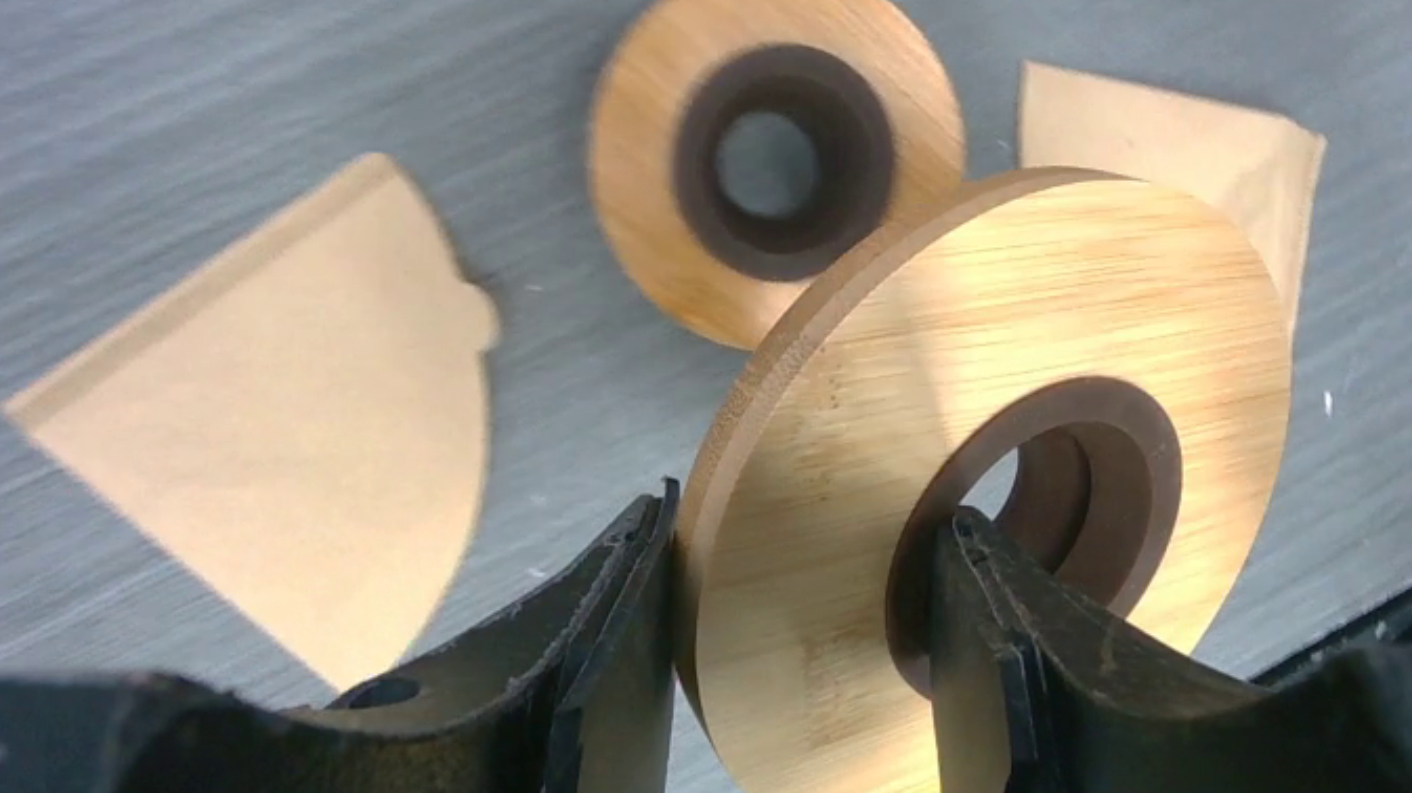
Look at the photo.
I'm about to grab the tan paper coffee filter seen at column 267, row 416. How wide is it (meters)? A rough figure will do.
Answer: The tan paper coffee filter seen at column 267, row 416 measures 0.11 m across.
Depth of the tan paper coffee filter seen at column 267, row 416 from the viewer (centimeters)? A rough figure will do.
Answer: Relative to the camera, the tan paper coffee filter seen at column 267, row 416 sits at a depth of 24 cm.
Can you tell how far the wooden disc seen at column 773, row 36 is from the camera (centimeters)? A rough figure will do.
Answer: The distance from the camera to the wooden disc seen at column 773, row 36 is 23 cm.
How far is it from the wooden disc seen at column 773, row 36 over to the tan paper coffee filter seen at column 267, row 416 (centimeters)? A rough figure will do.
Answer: The direct distance between the wooden disc seen at column 773, row 36 and the tan paper coffee filter seen at column 267, row 416 works out to 17 cm.
